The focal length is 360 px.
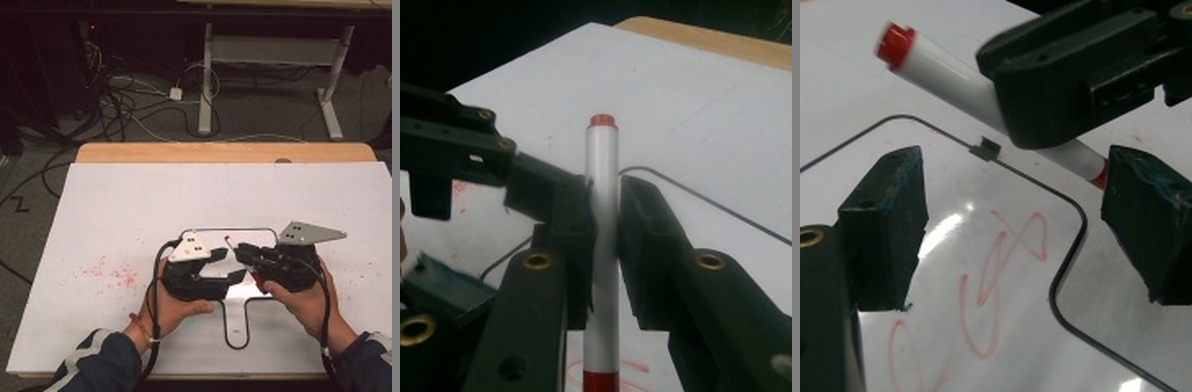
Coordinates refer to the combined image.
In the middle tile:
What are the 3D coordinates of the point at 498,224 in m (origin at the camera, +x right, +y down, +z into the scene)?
(-0.074, 0.022, 0.263)

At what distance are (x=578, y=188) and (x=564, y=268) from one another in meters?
0.033

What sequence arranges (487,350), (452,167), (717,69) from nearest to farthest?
(487,350), (452,167), (717,69)

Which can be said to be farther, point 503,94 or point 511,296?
point 503,94

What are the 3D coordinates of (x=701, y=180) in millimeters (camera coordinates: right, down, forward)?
(79, -12, 274)

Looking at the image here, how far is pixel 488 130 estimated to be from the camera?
0.159 m

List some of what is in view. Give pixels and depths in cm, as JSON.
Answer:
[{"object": "white marker", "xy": [603, 188], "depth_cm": 10.2}]

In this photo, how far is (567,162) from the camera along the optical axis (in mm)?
307

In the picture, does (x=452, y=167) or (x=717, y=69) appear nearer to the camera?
(x=452, y=167)

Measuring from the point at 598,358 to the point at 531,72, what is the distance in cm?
40.7

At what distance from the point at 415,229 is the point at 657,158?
7.96 inches

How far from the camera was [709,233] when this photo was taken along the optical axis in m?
0.235

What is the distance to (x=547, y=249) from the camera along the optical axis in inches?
3.00

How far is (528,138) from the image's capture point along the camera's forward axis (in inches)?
13.45

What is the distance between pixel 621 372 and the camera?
0.177m

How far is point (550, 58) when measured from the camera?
46.5 cm

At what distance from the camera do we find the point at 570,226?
0.080 m

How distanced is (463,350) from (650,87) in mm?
360
